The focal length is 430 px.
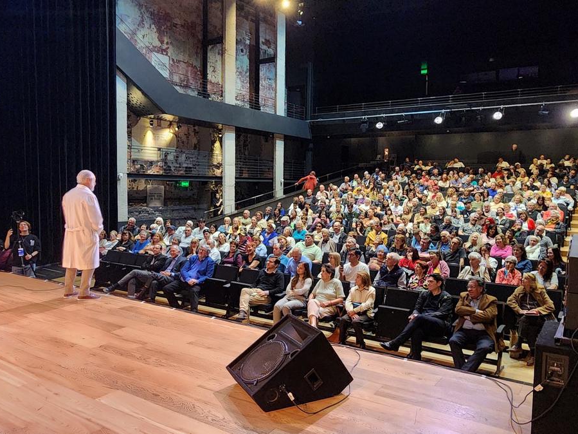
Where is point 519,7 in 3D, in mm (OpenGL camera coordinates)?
(7308, 6621, -13155)

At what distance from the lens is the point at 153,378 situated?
2.30 meters

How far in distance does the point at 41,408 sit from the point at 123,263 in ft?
15.3

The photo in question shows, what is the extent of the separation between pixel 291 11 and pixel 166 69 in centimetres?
468

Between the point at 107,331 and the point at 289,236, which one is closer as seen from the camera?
the point at 107,331

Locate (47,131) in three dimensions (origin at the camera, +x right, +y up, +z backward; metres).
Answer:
(-3.62, 1.28, -6.56)

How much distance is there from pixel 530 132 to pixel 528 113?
2.46m

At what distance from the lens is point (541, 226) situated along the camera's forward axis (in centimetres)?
599

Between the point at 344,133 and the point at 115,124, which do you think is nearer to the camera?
the point at 115,124

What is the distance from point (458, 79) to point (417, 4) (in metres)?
3.15

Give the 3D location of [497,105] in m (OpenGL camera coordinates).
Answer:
(6.27, 3.35, -12.53)

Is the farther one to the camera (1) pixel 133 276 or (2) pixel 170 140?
(2) pixel 170 140

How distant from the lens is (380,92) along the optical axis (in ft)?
55.2

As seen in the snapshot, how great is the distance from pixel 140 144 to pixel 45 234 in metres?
6.39

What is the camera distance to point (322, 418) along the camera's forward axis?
195cm

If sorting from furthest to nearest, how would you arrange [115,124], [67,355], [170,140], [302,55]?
[302,55], [170,140], [115,124], [67,355]

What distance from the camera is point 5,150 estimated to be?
262 inches

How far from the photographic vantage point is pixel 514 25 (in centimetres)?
1396

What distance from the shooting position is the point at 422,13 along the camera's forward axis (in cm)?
1473

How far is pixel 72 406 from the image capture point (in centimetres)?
200

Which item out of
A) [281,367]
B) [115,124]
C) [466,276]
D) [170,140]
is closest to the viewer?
[281,367]

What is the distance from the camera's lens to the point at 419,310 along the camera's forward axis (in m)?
3.84

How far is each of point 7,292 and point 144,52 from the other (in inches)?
385
